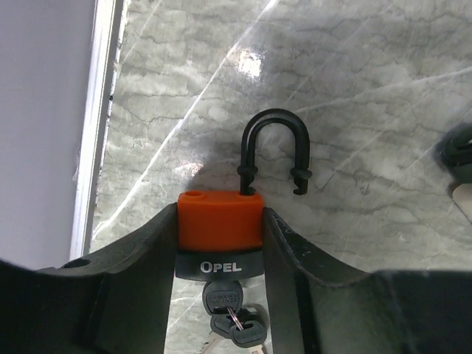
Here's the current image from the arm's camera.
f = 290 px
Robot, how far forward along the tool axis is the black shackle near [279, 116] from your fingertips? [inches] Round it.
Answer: Close to 1 inch.
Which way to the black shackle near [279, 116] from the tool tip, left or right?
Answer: That's right.
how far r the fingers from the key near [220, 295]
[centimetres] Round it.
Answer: Estimated at 5 centimetres.
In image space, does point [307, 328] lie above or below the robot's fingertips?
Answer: Point [307, 328] appears below the robot's fingertips in the image.
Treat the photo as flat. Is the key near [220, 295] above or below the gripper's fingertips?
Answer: The key near [220, 295] appears below the gripper's fingertips in the photo.
